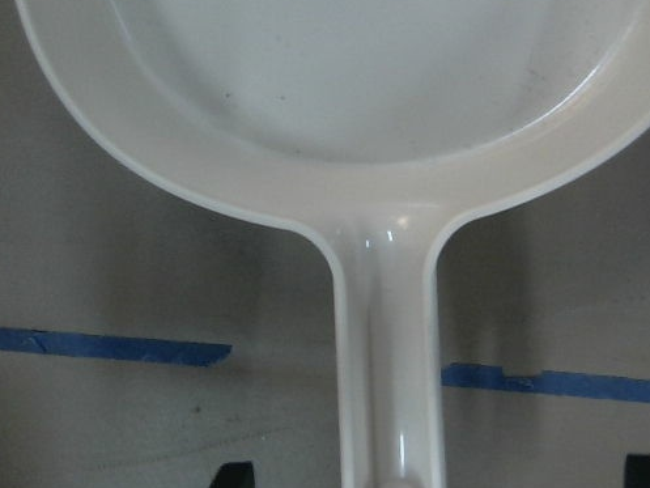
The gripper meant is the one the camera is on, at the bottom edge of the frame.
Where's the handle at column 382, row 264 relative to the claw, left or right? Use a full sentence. The lateral correction needed for the handle at column 382, row 264 is to the left.
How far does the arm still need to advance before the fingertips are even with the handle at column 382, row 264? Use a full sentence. Depth-wise, along the approach, the handle at column 382, row 264 lies in front of the fingers by 5.1 centimeters.
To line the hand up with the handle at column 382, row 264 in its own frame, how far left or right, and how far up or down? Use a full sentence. The alignment correction needed for the handle at column 382, row 264 in the tool frame is 1.4 centimeters left and 4.8 centimeters up.
